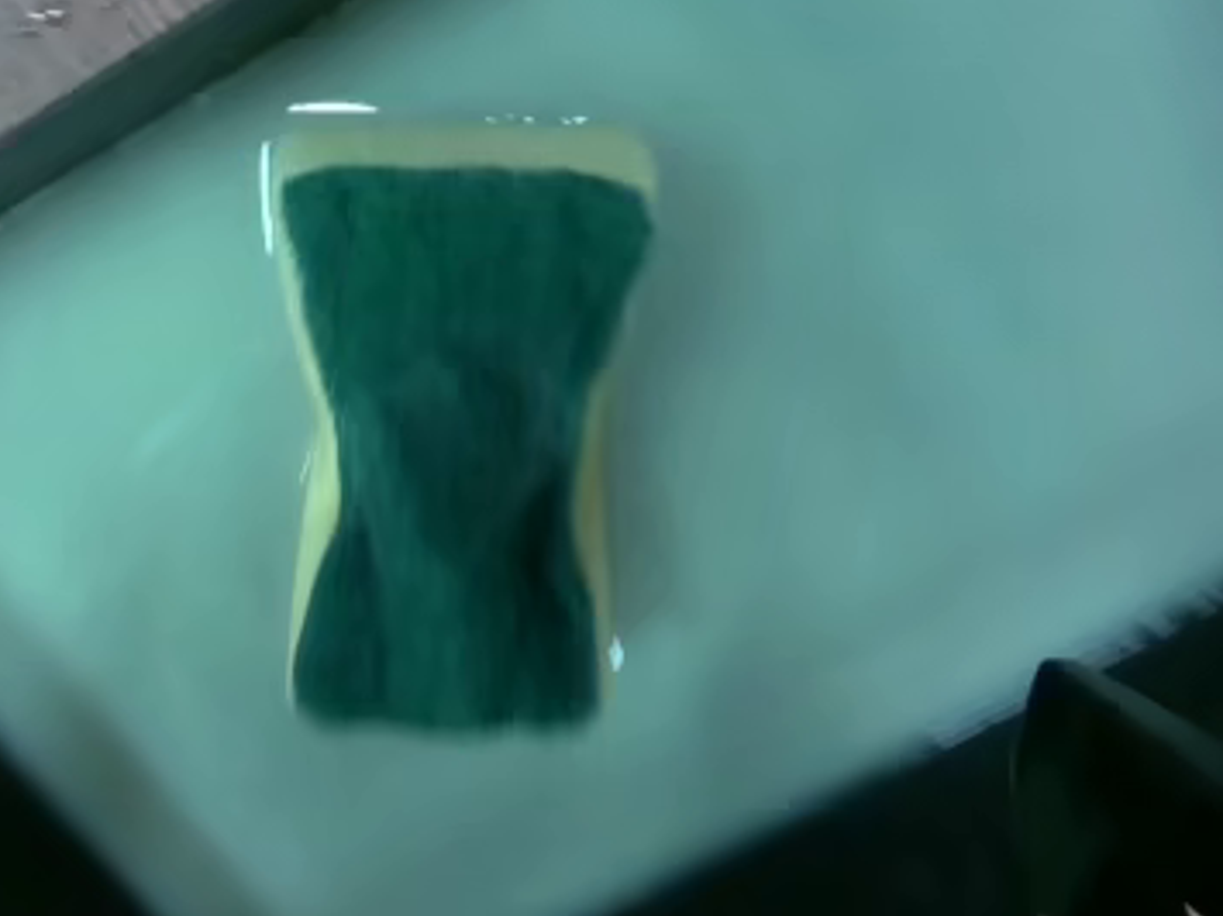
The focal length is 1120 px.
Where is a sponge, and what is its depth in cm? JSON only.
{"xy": [463, 235], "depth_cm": 15.7}
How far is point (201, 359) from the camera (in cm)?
18.3
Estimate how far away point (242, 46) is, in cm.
16.4
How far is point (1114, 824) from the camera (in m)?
0.081
